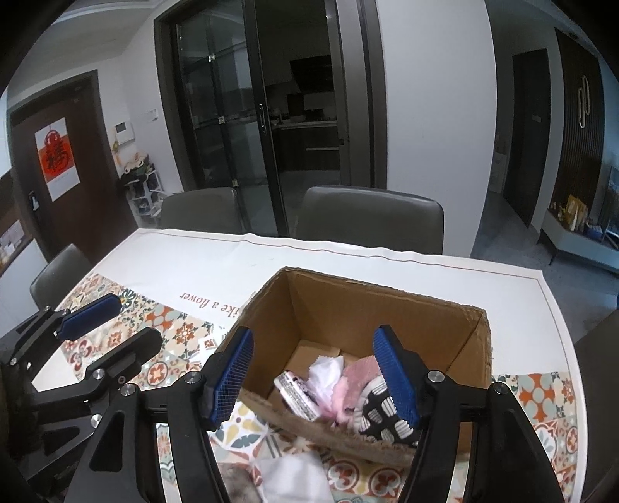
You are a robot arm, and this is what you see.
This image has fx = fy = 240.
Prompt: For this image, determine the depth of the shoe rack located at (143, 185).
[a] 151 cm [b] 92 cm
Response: [a]

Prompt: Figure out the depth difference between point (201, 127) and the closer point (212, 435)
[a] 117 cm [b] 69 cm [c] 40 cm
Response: [a]

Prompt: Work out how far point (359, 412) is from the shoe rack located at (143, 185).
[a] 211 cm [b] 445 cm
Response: [a]

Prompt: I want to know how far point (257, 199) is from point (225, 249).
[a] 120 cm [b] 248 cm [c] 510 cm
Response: [a]

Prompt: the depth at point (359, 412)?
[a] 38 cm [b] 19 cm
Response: [b]

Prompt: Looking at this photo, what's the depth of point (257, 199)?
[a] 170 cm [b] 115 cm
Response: [a]

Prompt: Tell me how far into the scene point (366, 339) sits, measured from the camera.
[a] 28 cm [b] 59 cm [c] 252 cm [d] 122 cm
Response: [a]

